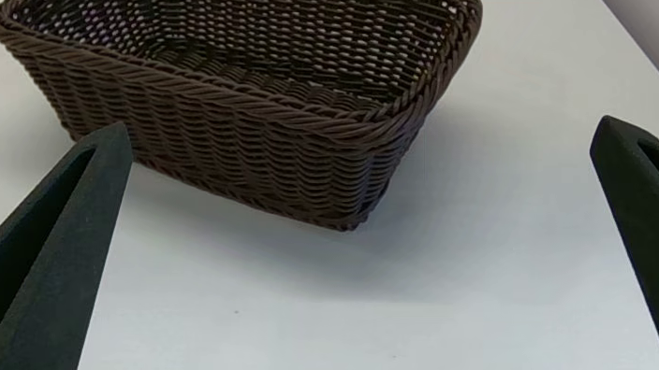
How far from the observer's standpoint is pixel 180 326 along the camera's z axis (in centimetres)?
30.2

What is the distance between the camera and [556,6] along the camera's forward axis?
2.218 feet

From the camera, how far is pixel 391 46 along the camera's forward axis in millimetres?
459

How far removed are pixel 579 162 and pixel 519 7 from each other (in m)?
0.279

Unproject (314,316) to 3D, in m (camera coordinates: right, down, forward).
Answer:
(-0.008, 0.068, 0.316)

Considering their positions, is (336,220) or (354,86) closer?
(336,220)

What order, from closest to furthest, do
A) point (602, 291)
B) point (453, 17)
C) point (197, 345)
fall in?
point (197, 345) → point (602, 291) → point (453, 17)

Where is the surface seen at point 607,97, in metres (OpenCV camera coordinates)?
(0.232, -0.073, 0.525)

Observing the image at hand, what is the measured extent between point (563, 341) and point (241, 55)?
33.0 cm

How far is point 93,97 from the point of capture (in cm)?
35.1

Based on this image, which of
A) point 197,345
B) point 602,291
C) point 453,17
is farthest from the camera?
point 453,17

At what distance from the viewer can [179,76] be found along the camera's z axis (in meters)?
0.315

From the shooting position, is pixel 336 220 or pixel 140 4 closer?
pixel 336 220

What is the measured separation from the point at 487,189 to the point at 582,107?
0.502 ft

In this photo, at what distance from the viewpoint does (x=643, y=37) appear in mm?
631

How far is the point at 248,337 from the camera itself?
301mm

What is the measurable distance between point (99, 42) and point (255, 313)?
0.882ft

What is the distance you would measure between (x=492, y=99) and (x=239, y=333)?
30.7 centimetres

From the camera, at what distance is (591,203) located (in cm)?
41.3

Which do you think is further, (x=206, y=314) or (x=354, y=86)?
(x=354, y=86)

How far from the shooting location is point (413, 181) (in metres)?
0.415

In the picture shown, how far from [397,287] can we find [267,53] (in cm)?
24.6

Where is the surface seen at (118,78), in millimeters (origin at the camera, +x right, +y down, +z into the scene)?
(-118, -59, 326)
